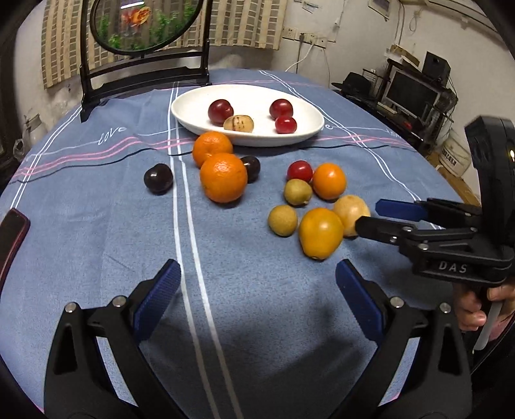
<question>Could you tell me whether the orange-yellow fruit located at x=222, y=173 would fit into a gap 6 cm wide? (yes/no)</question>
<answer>yes</answer>
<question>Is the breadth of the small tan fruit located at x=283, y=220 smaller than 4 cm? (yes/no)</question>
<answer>yes</answer>
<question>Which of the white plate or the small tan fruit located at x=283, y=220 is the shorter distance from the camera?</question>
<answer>The small tan fruit is closest.</answer>
